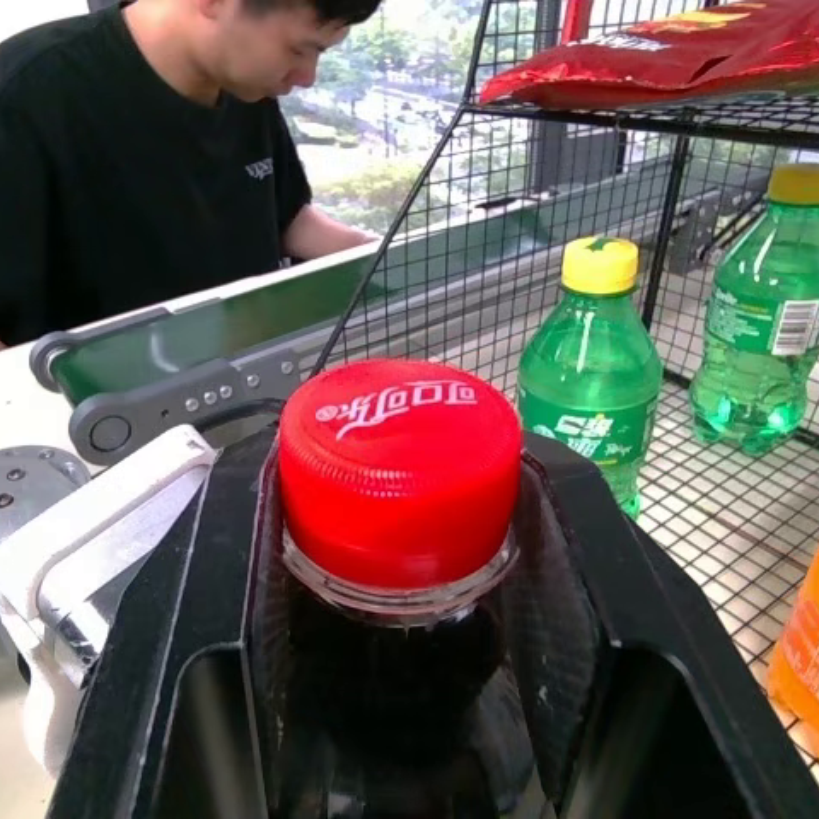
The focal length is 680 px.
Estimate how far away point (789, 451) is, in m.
0.384
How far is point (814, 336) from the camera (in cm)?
34.6
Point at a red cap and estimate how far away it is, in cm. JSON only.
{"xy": [398, 470], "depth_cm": 6.7}
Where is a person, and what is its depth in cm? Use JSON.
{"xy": [86, 188], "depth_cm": 69.0}
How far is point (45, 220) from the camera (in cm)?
67.5
